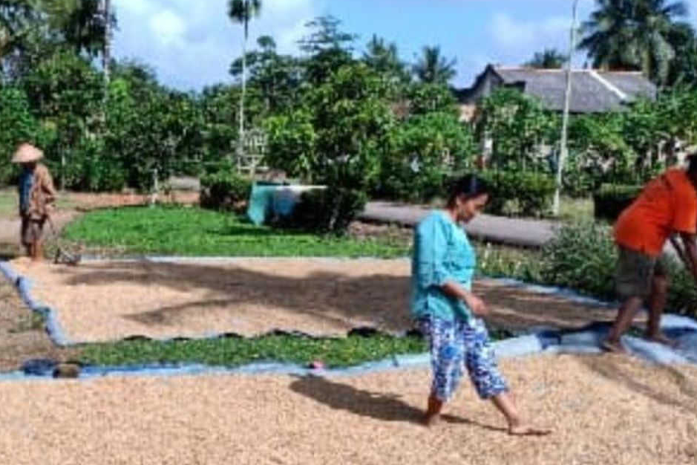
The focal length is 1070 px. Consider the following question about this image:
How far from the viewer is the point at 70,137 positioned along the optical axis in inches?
1107

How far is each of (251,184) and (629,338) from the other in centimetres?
1483

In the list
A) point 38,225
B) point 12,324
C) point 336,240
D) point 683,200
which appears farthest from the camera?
point 336,240

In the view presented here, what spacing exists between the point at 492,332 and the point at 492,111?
893 inches

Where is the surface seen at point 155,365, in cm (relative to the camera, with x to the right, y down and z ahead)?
(-127, 88, 700)

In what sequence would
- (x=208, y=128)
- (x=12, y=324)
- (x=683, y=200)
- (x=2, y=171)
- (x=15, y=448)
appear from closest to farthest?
(x=15, y=448)
(x=683, y=200)
(x=12, y=324)
(x=208, y=128)
(x=2, y=171)

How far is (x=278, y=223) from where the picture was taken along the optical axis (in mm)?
18586

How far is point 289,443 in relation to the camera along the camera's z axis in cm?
549

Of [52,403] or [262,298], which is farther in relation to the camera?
[262,298]

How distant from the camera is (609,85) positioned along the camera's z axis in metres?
45.5

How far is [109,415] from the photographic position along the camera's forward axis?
5873 mm

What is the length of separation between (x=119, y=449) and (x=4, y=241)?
11.0m

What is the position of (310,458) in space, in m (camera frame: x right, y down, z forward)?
(-0.19, 1.12, 5.26)

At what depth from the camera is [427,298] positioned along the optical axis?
18.0 ft

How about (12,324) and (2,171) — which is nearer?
(12,324)

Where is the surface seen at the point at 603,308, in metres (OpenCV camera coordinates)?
(2.33, 0.70, 9.82)

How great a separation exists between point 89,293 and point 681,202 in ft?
18.6

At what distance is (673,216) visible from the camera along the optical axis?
703 centimetres

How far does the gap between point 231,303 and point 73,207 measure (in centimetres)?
1388

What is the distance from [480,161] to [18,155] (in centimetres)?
2056

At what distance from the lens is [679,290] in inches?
356

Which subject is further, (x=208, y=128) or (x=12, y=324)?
(x=208, y=128)

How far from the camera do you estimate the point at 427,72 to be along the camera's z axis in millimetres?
65510
